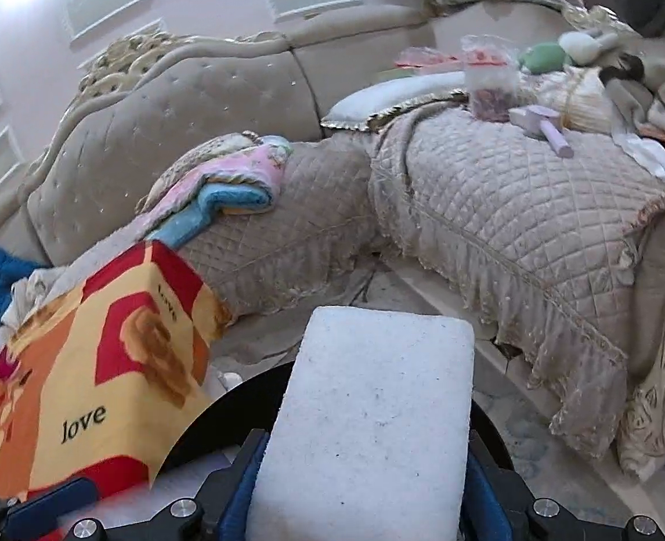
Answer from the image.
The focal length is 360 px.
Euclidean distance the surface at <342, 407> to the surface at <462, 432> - 35 millimeters
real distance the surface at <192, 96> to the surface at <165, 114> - 134 millimeters
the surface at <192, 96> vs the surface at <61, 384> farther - The surface at <192, 96>
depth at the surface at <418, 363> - 104 millimeters
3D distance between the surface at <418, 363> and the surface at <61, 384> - 358 millimeters
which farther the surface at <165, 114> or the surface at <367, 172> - The surface at <165, 114>
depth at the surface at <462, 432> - 85 millimeters
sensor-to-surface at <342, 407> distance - 98 millimeters
